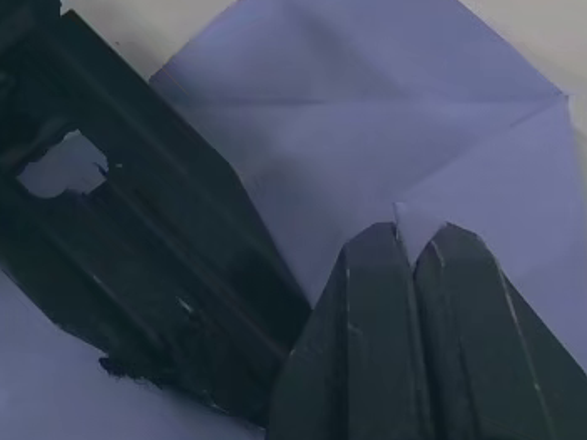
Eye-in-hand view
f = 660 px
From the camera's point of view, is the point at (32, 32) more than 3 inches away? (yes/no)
yes
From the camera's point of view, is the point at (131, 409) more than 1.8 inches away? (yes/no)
yes
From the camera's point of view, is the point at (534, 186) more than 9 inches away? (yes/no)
no
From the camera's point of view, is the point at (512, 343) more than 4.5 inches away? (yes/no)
no
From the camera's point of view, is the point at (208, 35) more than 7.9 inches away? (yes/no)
no
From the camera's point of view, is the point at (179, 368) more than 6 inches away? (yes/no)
no
